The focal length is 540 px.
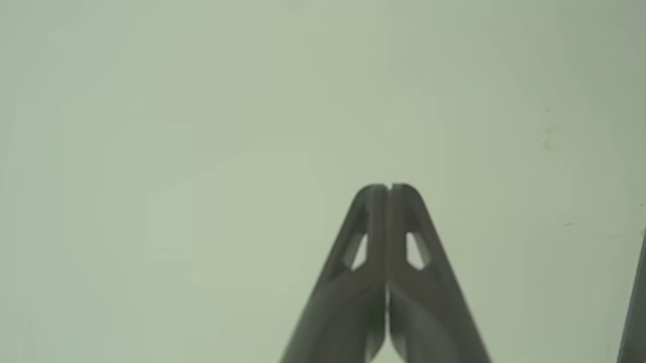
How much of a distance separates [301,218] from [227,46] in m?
0.225

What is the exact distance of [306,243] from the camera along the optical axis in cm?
70.3

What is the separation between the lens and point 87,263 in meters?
0.704

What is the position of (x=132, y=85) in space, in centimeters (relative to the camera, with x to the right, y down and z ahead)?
(-19.7, -10.2, 60.6)

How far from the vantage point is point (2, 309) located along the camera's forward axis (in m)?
0.726

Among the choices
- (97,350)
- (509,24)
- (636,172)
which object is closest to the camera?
(509,24)

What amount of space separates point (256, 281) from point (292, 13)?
13.79 inches

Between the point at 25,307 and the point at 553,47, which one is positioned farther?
the point at 25,307

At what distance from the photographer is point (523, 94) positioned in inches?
23.92

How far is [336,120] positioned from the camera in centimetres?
62.6

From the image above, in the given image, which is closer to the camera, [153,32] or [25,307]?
[153,32]

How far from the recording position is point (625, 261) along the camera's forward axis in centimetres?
71.9

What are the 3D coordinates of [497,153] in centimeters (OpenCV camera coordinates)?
(21.8, -3.6, 64.3)

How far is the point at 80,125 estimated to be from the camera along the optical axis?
0.624 m

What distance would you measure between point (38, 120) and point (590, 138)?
2.089 feet

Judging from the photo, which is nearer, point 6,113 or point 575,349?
point 6,113

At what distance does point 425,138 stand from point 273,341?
0.367 metres

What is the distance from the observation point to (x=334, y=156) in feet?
2.123

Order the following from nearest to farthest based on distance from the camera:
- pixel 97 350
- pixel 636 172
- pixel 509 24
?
1. pixel 509 24
2. pixel 636 172
3. pixel 97 350

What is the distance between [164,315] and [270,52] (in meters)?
0.383

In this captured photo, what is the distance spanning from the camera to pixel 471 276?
0.729 metres

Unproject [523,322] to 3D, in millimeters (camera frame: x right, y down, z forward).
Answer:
(302, 213, 769)

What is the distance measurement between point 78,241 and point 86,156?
0.375ft
